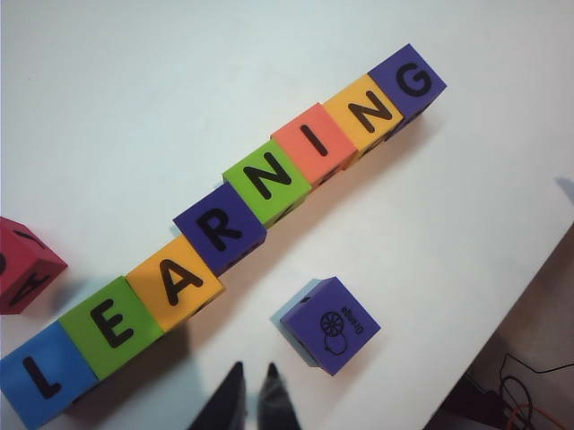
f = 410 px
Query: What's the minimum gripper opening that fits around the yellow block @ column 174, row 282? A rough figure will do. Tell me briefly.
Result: 48 mm
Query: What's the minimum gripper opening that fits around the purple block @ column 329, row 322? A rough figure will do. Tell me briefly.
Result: 50 mm
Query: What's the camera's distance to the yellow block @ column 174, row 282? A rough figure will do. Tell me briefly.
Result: 289 mm, roughly.
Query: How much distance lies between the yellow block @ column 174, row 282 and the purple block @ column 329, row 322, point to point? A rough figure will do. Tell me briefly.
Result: About 115 mm apart.
